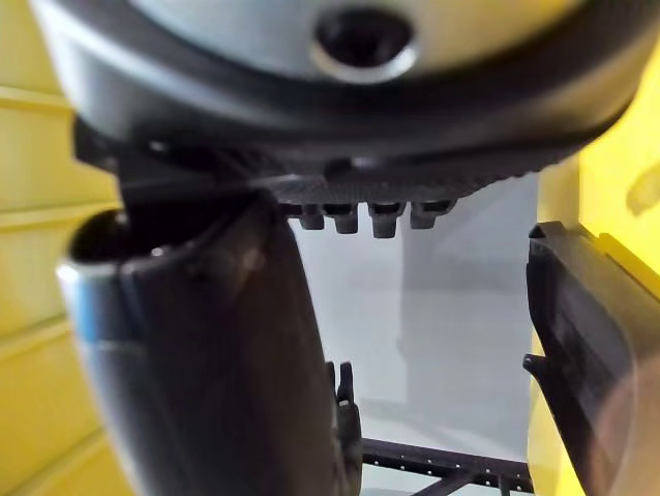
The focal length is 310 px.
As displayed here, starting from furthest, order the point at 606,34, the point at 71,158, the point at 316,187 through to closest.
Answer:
the point at 71,158, the point at 316,187, the point at 606,34

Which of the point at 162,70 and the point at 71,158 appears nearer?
the point at 162,70

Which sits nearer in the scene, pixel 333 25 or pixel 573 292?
pixel 333 25

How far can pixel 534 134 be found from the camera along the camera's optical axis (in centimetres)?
4.9

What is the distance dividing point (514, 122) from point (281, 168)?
39 millimetres

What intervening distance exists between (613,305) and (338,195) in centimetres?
5.9

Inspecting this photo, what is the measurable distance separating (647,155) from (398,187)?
56 millimetres

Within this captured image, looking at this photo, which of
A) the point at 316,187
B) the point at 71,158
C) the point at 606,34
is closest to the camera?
the point at 606,34

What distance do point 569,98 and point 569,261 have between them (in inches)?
1.65

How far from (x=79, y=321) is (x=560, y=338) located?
98mm

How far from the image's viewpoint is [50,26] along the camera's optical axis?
1.66 inches

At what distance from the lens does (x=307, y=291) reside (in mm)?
65

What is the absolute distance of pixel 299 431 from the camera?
59mm

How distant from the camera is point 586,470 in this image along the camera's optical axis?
0.064m

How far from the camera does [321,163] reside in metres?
0.058

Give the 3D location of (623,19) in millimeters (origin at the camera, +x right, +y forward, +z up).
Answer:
(45, 45, 35)

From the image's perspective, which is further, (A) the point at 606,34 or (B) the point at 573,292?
(B) the point at 573,292

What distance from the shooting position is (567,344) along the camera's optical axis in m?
0.072

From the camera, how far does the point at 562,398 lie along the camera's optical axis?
7.4 cm

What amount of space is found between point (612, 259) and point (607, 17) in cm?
4.9

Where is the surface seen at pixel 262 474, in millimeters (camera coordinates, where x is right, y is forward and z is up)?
(-12, 55, -40)

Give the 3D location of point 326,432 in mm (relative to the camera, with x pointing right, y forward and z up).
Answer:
(-1, 65, -39)

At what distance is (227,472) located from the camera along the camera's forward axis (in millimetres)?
52
